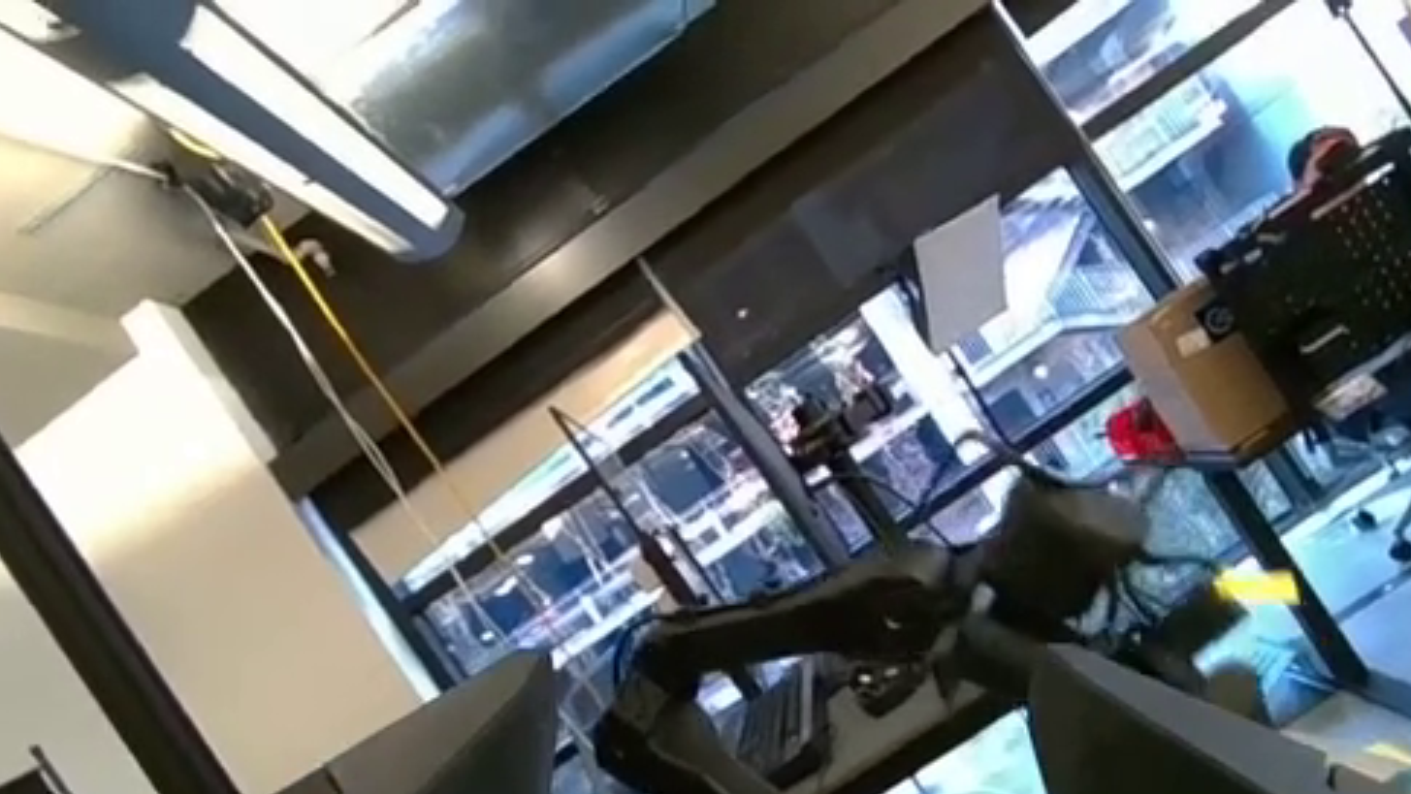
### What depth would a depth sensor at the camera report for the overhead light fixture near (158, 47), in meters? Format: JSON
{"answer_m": 1.40}

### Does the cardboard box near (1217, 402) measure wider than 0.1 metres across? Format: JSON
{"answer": true}

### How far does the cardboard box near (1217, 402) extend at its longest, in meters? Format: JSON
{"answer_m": 0.37}

